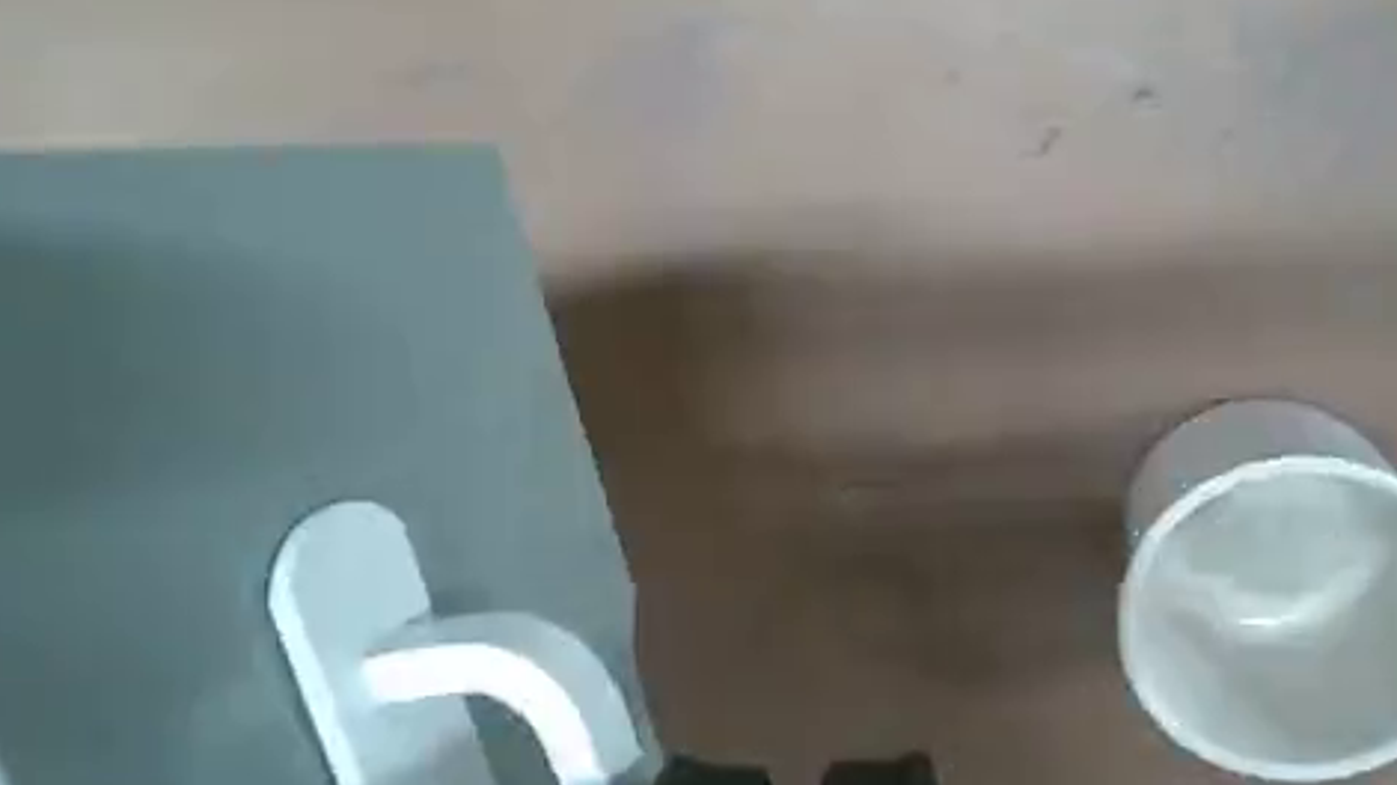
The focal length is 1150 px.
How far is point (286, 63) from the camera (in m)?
0.405
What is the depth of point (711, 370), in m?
0.408
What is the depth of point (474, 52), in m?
0.392
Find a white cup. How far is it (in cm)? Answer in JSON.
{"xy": [1303, 616], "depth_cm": 39.0}
